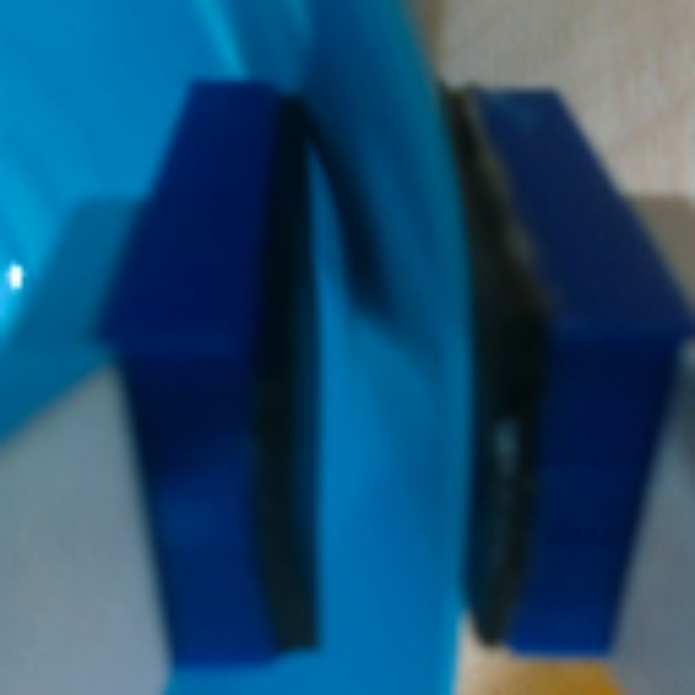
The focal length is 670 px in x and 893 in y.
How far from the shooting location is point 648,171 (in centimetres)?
9.9

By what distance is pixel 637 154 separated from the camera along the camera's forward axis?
0.320 ft
